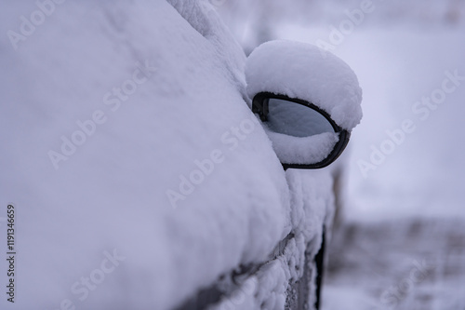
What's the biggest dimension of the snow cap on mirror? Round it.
approx. 23cm
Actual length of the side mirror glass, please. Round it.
approx. 20cm
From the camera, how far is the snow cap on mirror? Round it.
approx. 126cm
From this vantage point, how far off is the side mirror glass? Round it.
approx. 138cm
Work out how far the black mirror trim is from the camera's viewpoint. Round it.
approx. 129cm
